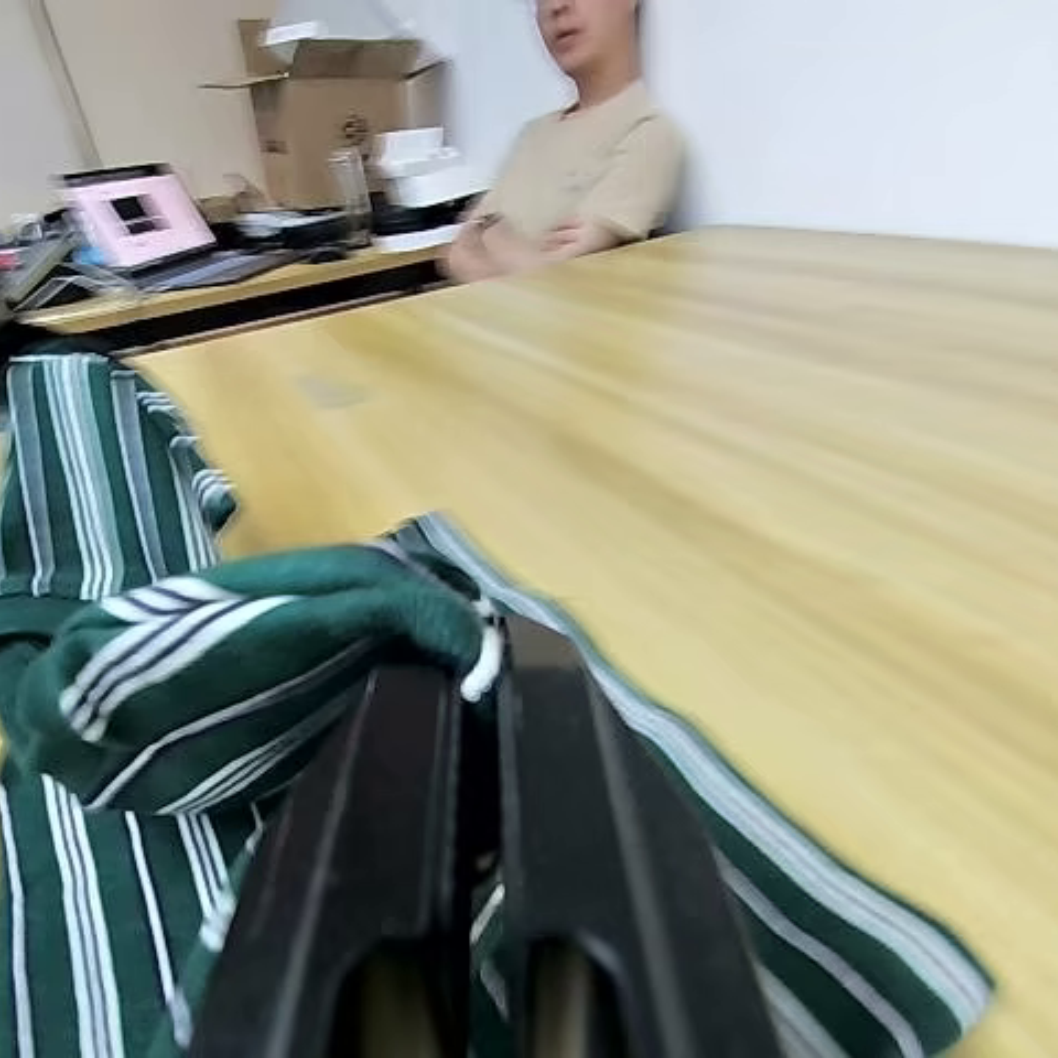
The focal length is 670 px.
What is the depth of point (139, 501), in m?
0.252
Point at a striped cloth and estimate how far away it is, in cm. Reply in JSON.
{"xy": [166, 682], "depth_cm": 8.8}
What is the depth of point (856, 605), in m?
0.272
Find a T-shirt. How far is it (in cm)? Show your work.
Pixel: (602, 164)
Endpoints: (494, 213), (682, 144)
Span in the image = √((682 − 494)² + (213 − 144)²) = 200 px
Real span ≈ 33.8 cm
Distance from the camera = focal length × real span / span in the image = 670 × 33.8 / 200 = 113.2 cm
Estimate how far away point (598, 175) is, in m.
1.057
